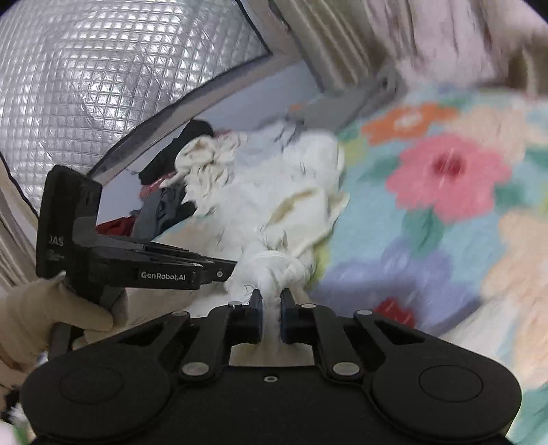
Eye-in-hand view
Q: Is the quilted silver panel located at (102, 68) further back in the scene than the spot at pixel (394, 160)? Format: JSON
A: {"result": true}
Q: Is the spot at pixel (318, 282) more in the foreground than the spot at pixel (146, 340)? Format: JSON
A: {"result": false}
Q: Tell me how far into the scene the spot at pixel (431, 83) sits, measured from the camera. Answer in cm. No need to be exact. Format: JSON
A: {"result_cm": 40}
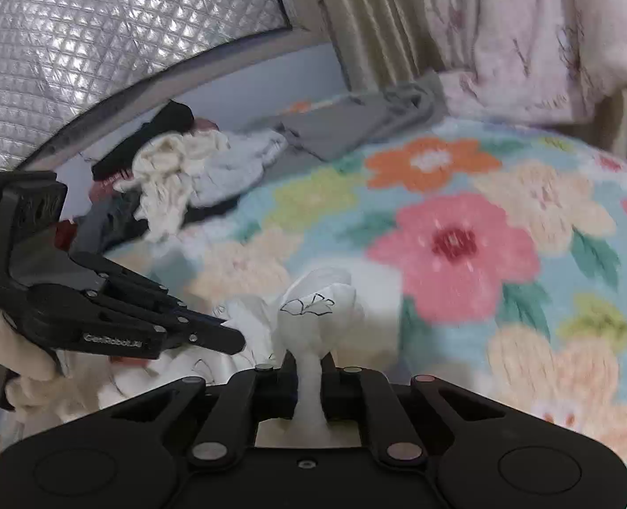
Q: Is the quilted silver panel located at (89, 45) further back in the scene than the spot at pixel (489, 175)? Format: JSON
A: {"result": true}
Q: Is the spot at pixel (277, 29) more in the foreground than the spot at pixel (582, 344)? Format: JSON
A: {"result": false}
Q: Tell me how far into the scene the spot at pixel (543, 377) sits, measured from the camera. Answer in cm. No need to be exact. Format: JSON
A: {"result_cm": 17}
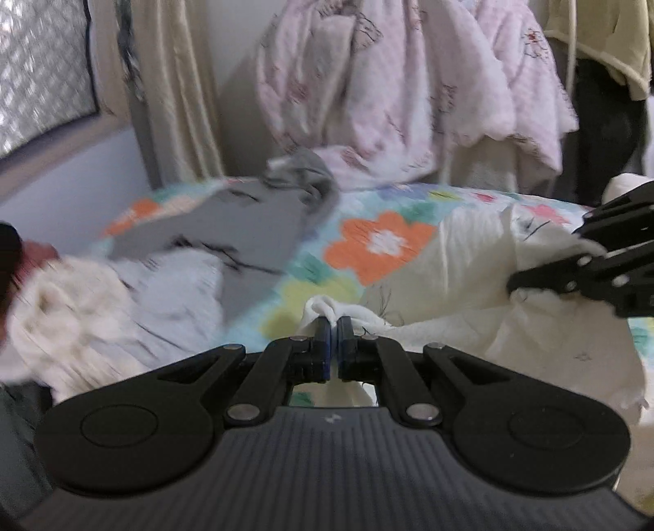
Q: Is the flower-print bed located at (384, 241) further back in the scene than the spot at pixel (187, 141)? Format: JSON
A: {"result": false}
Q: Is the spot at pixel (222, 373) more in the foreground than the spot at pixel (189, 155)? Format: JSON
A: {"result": true}
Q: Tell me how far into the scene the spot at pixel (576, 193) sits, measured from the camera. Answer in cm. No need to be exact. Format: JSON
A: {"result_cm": 78}
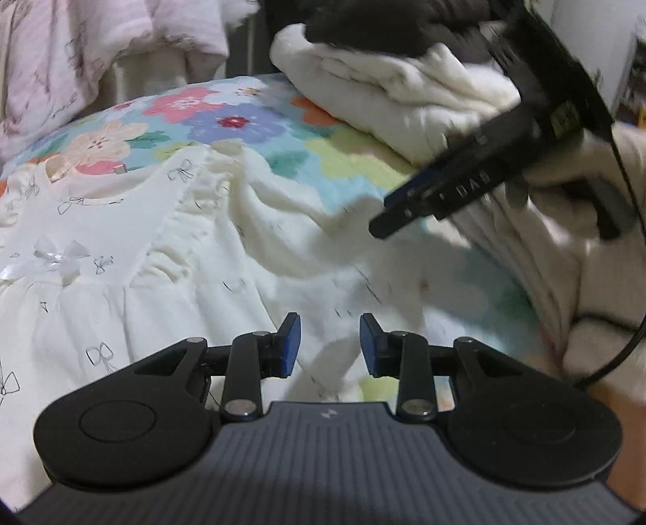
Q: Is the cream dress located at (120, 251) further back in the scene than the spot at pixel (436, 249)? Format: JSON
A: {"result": false}
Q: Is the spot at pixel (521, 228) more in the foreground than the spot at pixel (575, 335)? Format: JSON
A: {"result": false}
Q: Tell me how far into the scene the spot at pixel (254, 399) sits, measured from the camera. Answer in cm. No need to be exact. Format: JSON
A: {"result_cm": 6}
